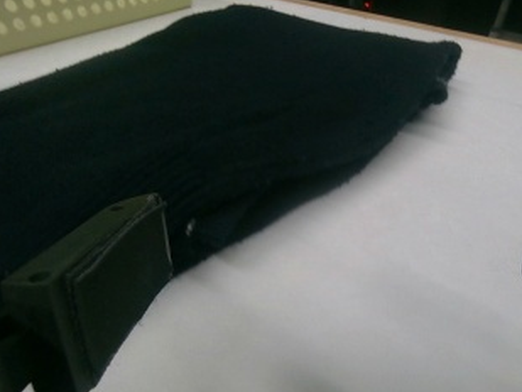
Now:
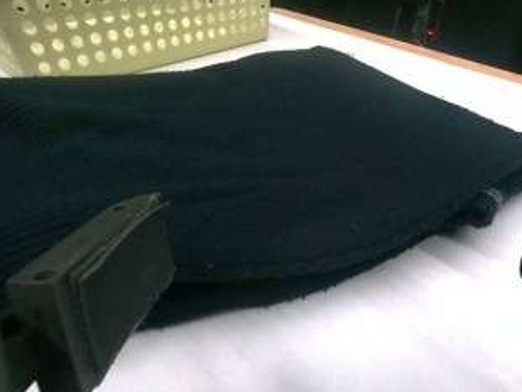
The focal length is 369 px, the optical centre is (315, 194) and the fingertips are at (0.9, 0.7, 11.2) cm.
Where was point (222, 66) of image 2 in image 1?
[158, 36]
